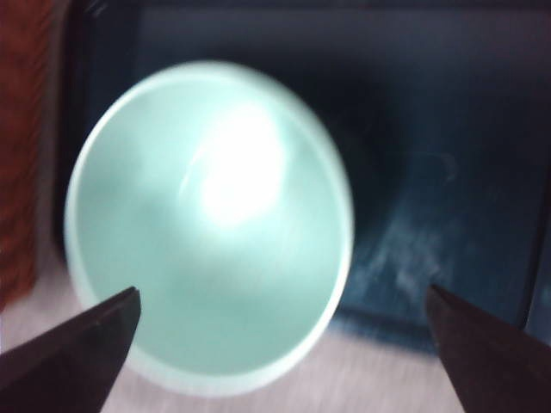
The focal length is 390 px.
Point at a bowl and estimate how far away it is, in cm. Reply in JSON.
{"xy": [209, 202], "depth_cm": 20.6}
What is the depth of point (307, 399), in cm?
20.5
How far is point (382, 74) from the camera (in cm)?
17.7
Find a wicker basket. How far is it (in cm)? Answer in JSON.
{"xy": [23, 17], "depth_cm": 20.5}
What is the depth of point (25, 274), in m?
0.241
